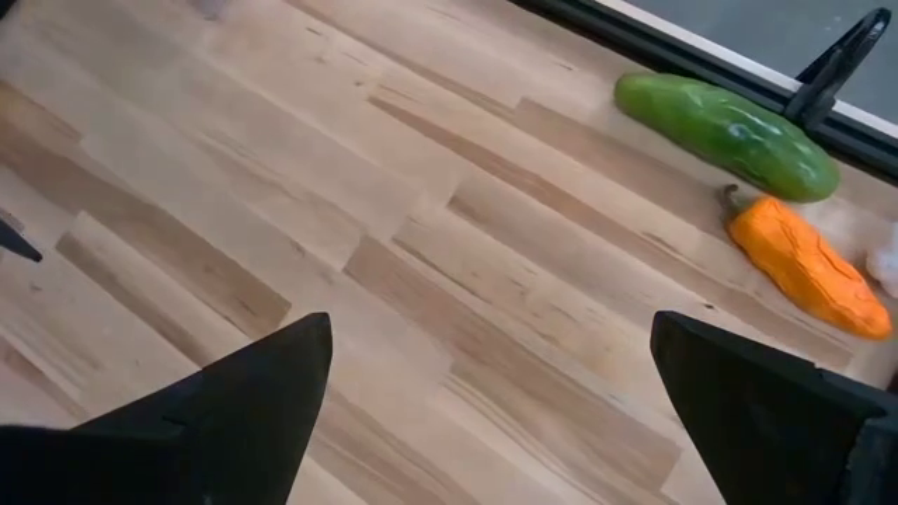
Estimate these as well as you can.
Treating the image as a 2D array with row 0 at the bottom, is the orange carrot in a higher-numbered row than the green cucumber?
no
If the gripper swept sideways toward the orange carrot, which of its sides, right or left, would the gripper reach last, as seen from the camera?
right
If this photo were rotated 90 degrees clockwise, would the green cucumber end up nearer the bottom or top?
bottom
